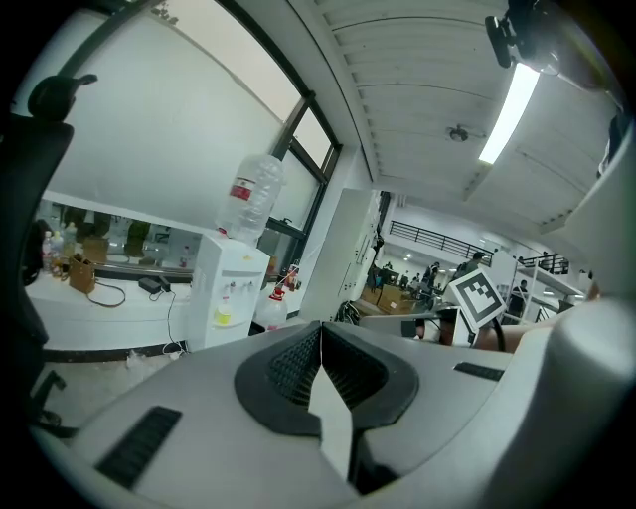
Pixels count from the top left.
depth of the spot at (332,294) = 1.841 metres
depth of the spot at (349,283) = 2.073 metres
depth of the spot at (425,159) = 1.977 metres
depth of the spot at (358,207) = 1.859 metres
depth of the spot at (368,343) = 0.073 metres
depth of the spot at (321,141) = 1.857 metres
